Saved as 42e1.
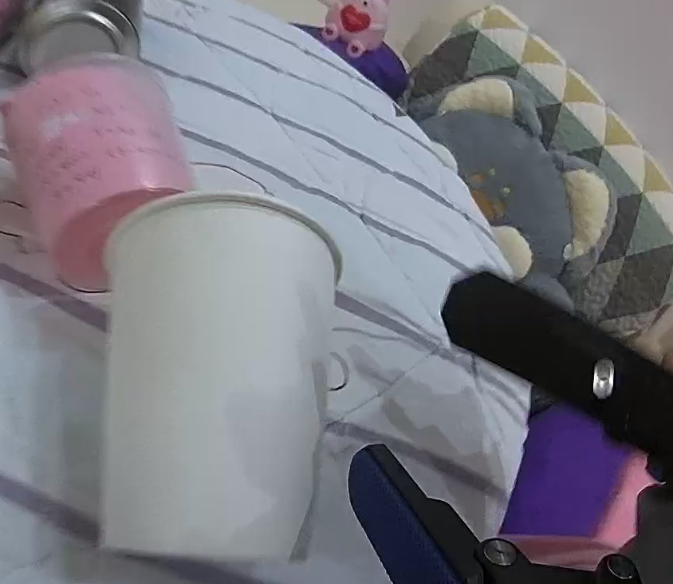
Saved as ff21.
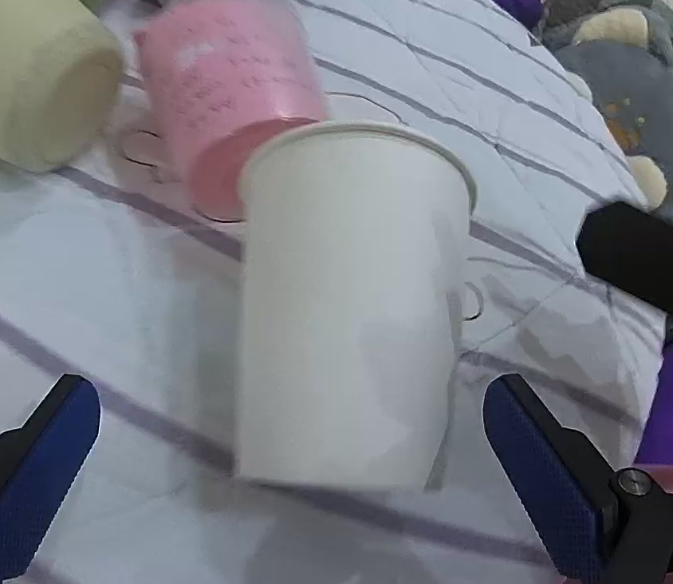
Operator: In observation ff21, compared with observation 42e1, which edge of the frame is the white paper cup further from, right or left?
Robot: left
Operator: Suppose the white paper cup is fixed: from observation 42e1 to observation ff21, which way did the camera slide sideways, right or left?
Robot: left
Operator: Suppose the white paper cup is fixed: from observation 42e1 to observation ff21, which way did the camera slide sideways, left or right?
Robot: left
